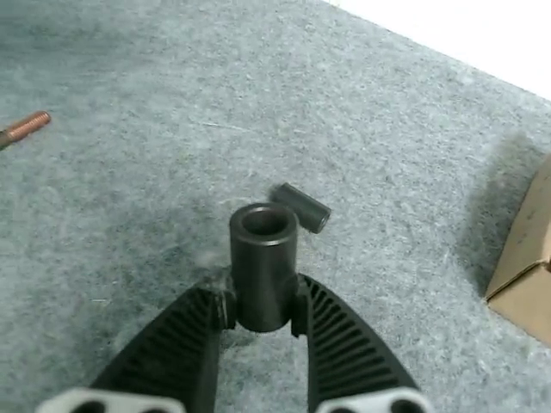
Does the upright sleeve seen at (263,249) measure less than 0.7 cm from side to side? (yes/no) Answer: no
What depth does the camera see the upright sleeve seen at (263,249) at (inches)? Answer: about 3.7 in
